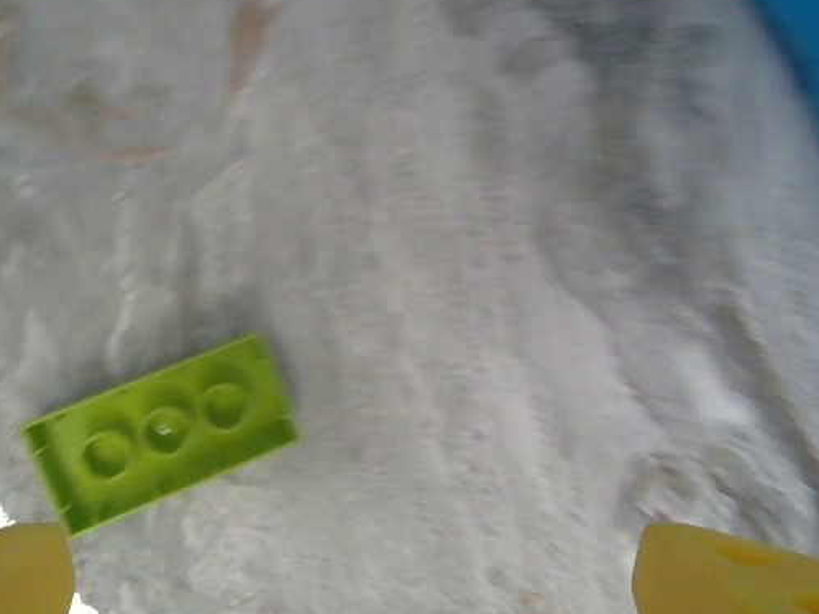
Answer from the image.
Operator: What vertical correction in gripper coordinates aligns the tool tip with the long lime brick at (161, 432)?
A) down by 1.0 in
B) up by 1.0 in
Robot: A
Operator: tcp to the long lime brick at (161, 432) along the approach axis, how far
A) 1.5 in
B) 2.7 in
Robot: B
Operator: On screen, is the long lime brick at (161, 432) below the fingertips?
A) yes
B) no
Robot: B
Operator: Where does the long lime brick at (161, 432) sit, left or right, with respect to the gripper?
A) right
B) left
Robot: B
